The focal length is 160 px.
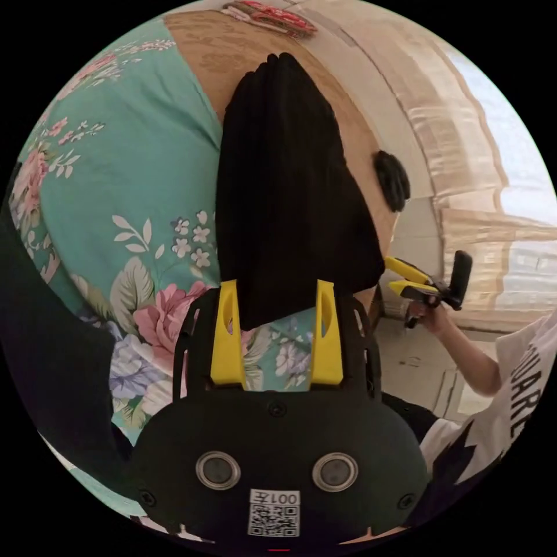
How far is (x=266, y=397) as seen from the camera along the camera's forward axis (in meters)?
0.051

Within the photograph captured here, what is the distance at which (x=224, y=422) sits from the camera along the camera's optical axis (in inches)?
1.63

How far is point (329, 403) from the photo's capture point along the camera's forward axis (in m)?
0.048

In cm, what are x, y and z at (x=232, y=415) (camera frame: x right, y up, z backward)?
(-1.7, -4.6, -4.4)

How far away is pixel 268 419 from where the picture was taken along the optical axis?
4.4cm

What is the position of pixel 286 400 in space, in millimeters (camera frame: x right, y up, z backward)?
(2, -42, -50)

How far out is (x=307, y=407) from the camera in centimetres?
4.8

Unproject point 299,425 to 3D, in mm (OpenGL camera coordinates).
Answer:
(6, -47, -42)

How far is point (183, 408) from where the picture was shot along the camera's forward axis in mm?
43

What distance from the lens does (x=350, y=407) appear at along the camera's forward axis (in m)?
0.046

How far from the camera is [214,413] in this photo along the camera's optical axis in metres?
0.044

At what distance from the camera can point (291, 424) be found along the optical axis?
0.139ft
